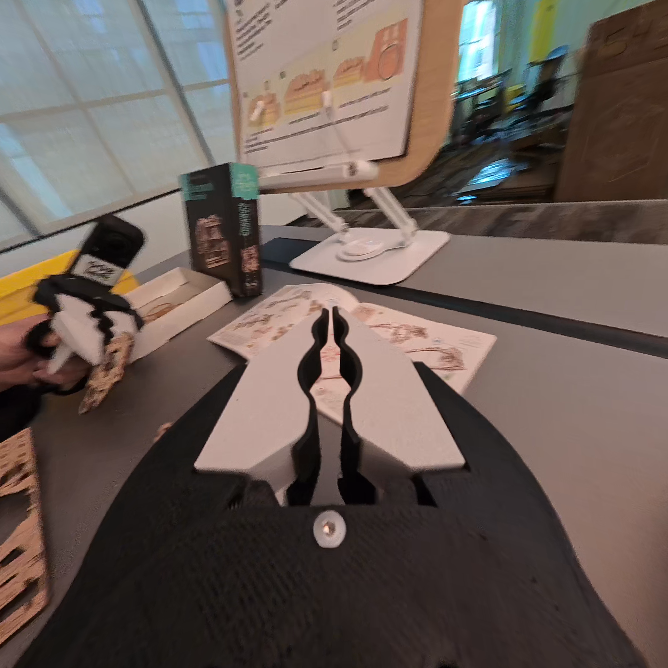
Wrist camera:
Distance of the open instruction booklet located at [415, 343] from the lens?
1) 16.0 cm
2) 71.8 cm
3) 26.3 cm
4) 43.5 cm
3
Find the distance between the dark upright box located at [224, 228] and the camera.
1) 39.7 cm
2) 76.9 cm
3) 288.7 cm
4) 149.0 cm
1
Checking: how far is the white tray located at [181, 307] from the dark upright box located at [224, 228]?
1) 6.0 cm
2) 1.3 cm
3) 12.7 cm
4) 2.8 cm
3
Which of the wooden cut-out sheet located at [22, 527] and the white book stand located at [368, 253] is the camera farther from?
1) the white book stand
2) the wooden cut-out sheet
1
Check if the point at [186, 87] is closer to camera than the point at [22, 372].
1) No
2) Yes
1
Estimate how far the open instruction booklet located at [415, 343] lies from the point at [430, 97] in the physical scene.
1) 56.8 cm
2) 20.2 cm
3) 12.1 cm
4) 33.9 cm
2
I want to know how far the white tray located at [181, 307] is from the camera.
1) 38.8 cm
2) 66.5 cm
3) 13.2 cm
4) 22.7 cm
1
